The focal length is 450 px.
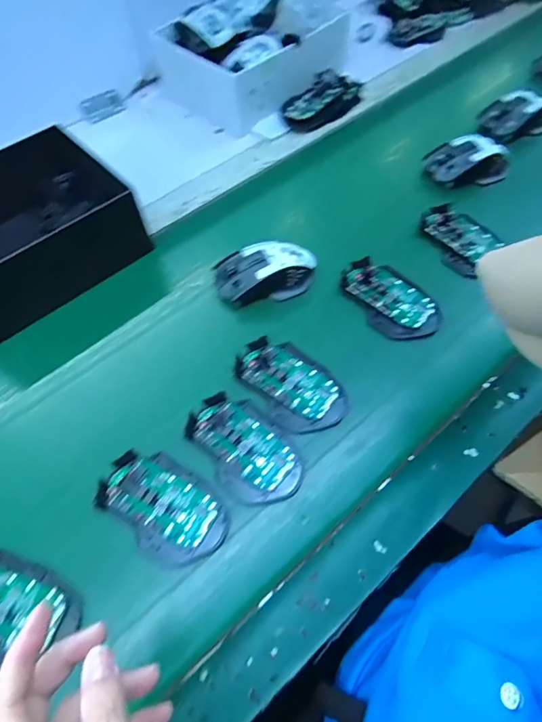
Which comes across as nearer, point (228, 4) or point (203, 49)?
point (203, 49)

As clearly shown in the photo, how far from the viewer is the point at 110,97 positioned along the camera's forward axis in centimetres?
72.5

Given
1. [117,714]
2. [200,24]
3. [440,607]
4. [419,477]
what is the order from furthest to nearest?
[200,24], [419,477], [440,607], [117,714]

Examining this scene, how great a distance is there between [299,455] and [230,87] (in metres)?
0.522

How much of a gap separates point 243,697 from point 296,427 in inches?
8.36

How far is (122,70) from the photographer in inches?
28.95

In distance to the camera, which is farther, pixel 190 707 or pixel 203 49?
pixel 203 49

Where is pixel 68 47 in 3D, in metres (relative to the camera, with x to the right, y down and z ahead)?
(-0.318, -0.493, 0.715)

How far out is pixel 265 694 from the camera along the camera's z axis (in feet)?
1.071

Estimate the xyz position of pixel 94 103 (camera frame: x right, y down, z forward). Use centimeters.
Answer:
(-28.3, -41.3, 72.7)

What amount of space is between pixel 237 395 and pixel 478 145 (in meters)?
0.447

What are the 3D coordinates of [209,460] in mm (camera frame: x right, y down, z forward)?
(-56, 92, 418)

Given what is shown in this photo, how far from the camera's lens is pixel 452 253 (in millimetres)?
522

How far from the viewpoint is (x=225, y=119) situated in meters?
0.667

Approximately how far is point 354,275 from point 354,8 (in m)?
0.658

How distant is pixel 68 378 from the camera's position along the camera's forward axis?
47.9 centimetres

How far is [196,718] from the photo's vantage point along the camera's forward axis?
322 millimetres

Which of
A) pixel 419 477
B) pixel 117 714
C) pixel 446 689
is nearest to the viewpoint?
pixel 117 714

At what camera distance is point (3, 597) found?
1.170ft

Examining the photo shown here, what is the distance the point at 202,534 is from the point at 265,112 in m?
0.598

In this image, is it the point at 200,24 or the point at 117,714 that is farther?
the point at 200,24

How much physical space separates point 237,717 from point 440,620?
0.170m

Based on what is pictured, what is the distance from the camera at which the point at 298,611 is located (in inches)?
13.92
